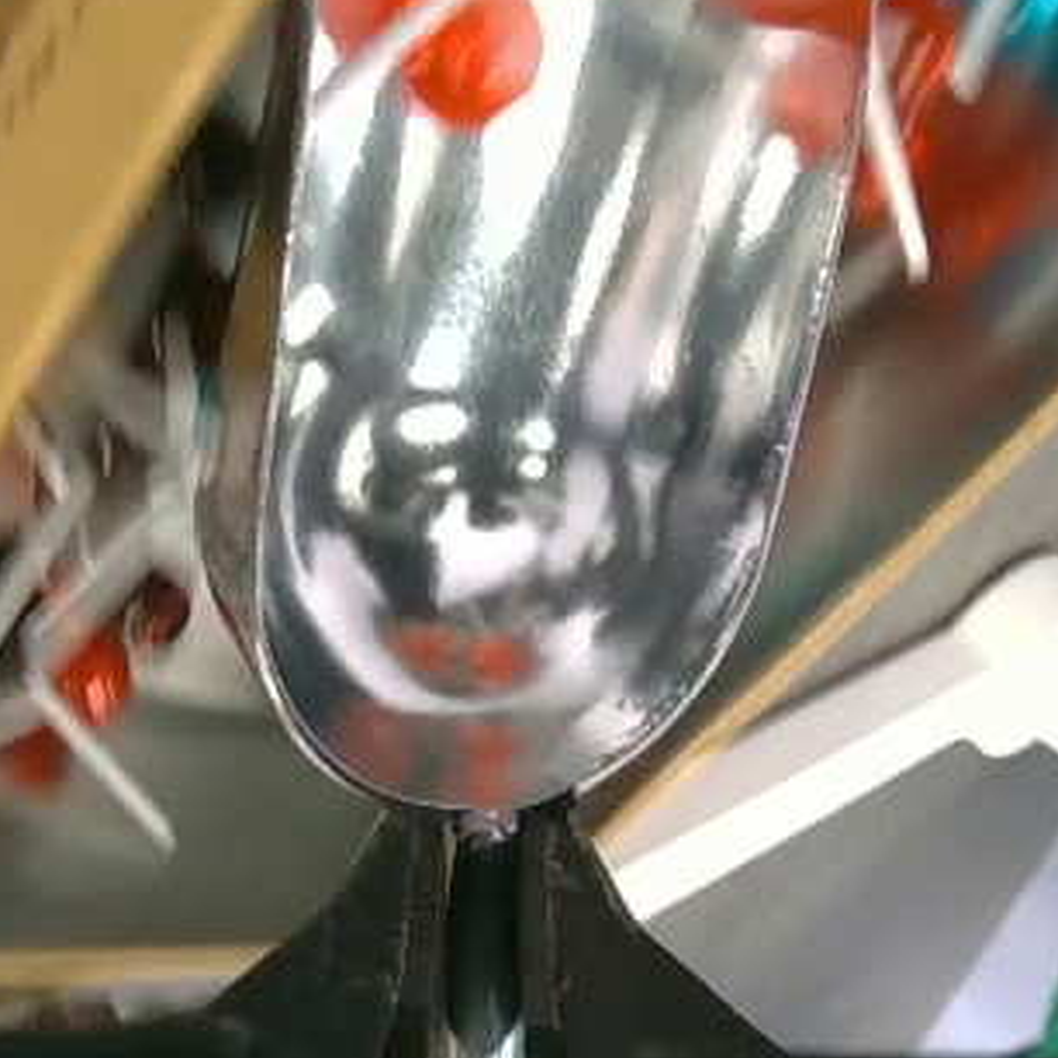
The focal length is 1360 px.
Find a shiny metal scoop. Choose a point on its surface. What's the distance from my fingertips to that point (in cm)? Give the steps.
Where the fingertips would meet: pixel (491, 833), depth ~ 14.9 cm
Shiny metal scoop: pixel (506, 427), depth ~ 13.0 cm
Ahead = object depth - fingertip depth = 13.0 - 14.9 = -1.9 cm
Right of the fingertips ~ 0.2 cm
Down from the fingertips ~ -4.1 cm
Straight-line distance = sqrt(ahead**2 + right**2 + down**2) = sqrt((-1.9)**2 + 0.2**2 + (-4.1)**2) = 4.5 cm
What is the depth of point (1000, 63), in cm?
15.3
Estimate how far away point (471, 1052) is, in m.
0.118
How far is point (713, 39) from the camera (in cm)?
12.2
